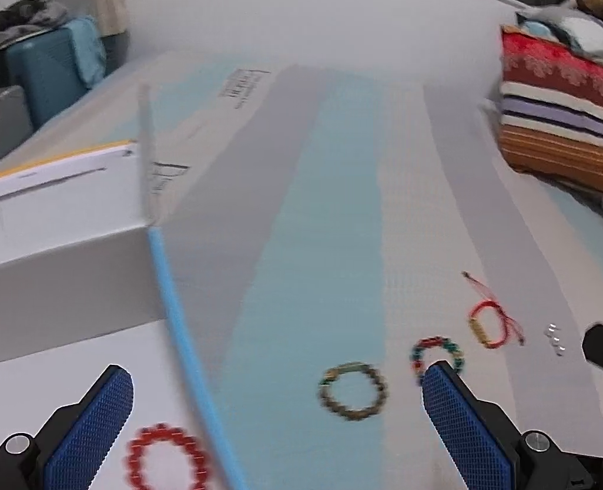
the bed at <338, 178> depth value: 24 in.
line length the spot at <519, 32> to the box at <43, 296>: 43 in.
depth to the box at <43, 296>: 10 in.
